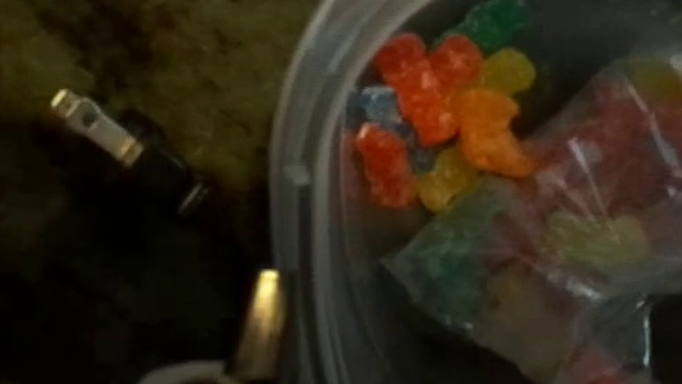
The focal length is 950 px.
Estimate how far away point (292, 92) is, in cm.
16.2
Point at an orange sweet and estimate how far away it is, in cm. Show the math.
Location: (490, 133)
Endpoints: (476, 87), (503, 176)
Size in the image = sqrt((503 - 476)^2 + (176 - 87)^2) = 93 px
True size: about 2.3 cm
Distance from the camera = focal length * true size / size in the image = 950 * 2.3 / 93 = 23.5 cm
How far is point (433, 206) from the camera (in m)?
0.246
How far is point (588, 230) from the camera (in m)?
0.229
